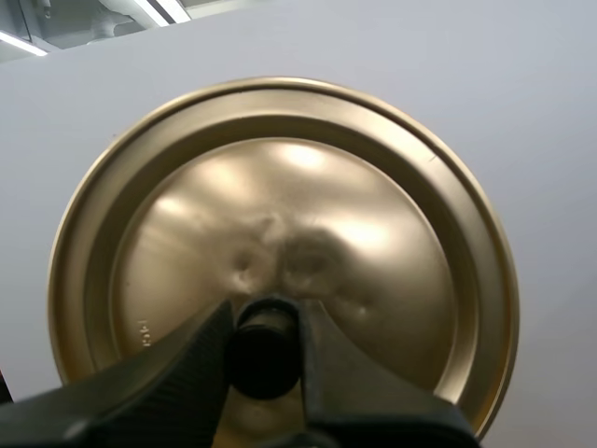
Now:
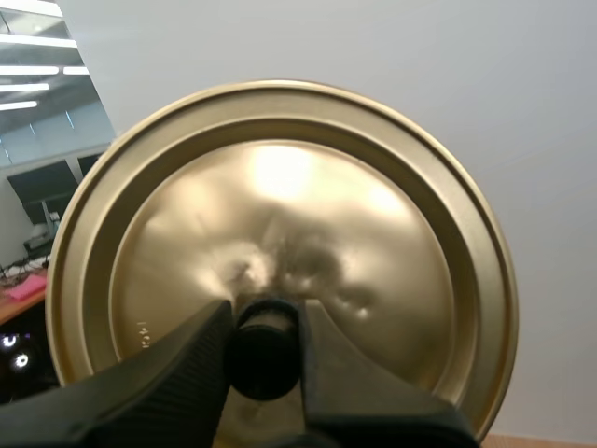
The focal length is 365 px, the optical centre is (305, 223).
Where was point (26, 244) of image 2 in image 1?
out of view
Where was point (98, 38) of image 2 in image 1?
out of view
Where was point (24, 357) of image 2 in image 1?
out of view
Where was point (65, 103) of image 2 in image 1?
out of view
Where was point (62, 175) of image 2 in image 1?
out of view
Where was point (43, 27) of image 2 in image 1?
out of view
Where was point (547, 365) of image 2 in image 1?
out of view
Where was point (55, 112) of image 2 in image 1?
out of view
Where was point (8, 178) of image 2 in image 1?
out of view
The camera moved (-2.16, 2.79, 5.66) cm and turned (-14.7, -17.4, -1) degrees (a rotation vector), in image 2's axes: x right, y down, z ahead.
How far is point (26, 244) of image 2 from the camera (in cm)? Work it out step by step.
Same point in image 1: out of view, so can't triangulate
Estimated depth ≈ 290.2 cm
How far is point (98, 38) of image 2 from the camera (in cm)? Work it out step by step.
Same point in image 1: out of view, so can't triangulate
Estimated depth ≈ 50.9 cm
